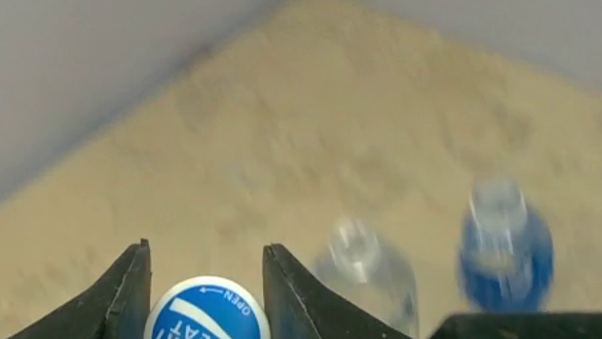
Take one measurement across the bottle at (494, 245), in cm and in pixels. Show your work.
Real span ~ 5.7 cm
Opposite edges: (461, 245), (552, 245)
Span in pixels = 552 - 461 = 91 px
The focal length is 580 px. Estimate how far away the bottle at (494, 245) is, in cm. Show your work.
Distance = focal length * real span / span in pixels = 580 * 5.7 / 91 = 36.3 cm
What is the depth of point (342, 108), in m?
0.734
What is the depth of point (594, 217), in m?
0.537
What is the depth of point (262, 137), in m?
0.737
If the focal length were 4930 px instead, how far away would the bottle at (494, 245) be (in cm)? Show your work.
Distance = focal length * real span / span in pixels = 4930 * 5.7 / 91 = 308.8 cm
